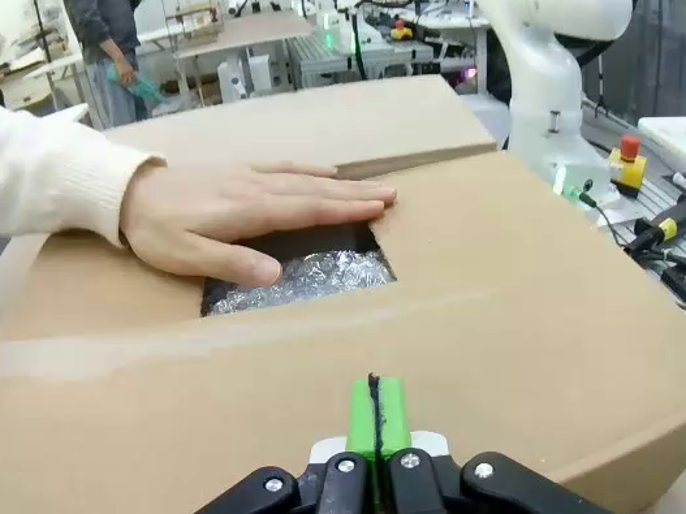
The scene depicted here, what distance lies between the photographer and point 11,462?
14.3 centimetres

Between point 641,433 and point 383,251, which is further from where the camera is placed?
point 383,251

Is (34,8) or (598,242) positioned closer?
(598,242)

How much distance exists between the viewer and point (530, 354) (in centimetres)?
17.7

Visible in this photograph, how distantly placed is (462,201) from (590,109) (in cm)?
392.1

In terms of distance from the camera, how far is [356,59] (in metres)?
1.940

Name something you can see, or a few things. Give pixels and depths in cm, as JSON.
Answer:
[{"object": "cardboard", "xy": [543, 318], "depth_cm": 19.3}]

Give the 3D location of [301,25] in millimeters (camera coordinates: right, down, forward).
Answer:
(-182, -1037, 1933)

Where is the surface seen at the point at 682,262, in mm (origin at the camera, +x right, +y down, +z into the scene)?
(485, 4, 550)

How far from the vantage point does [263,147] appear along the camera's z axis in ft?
1.108

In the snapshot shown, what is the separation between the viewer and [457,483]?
97 mm

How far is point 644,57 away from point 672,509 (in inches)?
141.60

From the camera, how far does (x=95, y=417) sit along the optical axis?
0.164 m

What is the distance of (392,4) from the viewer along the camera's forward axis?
7.727 feet

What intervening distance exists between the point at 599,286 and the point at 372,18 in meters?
2.468

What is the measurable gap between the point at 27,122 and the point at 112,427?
24.1 cm

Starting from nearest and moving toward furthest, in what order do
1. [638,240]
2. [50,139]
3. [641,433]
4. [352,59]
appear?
[641,433], [50,139], [638,240], [352,59]

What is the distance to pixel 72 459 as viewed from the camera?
5.74 inches
